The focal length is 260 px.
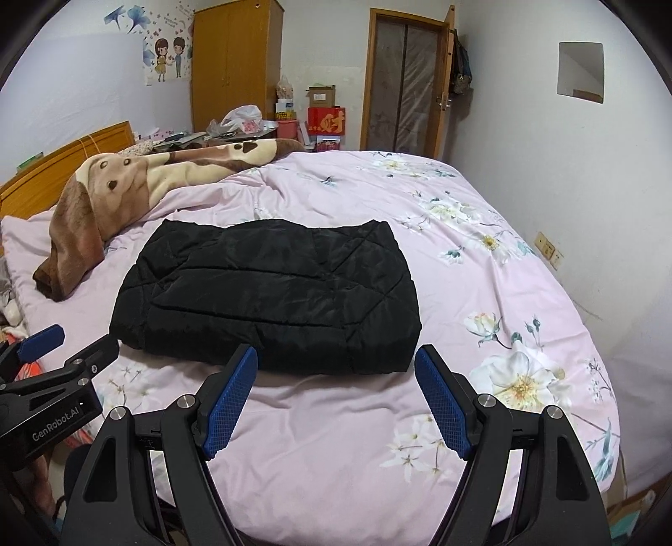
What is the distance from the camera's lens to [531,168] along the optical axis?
46.21 inches

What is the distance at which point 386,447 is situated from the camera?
0.28 metres

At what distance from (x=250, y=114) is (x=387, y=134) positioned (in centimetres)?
179.8

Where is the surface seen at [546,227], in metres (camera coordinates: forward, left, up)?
(1.107, -1.231, 0.319)

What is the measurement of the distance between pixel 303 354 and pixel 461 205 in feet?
2.29

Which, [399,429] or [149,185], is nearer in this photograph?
[399,429]

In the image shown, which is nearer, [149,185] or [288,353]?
[288,353]

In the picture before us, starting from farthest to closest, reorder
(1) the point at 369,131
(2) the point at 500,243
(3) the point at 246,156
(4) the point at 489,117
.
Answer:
(1) the point at 369,131 → (4) the point at 489,117 → (3) the point at 246,156 → (2) the point at 500,243

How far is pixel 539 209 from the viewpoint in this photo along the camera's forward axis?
45.39 inches

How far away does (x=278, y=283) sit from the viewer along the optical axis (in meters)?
0.35

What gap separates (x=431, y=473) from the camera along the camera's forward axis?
0.24 meters

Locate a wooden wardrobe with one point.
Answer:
(231,63)

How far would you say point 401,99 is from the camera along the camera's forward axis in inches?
97.74

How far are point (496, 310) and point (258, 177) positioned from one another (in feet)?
3.06

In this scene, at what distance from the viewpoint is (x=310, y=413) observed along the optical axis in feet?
1.02

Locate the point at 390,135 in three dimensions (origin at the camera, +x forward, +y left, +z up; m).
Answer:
(2.801, -0.698, 1.838)

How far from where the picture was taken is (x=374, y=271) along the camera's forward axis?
1.232 feet

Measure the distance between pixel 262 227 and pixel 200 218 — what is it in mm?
427

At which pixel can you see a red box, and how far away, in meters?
(328, 120), 2.370 meters
